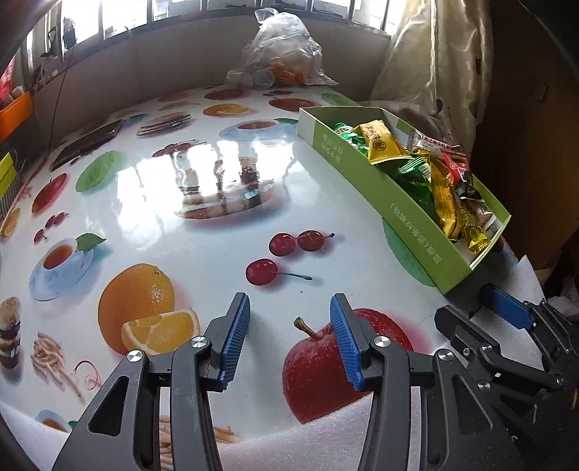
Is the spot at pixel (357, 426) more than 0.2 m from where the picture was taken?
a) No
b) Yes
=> a
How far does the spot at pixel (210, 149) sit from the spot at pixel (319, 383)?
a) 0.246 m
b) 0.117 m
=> a
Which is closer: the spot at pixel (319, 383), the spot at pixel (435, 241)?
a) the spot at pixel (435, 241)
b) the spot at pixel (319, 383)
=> b
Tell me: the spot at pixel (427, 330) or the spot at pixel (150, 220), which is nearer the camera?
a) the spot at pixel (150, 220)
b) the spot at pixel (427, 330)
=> b
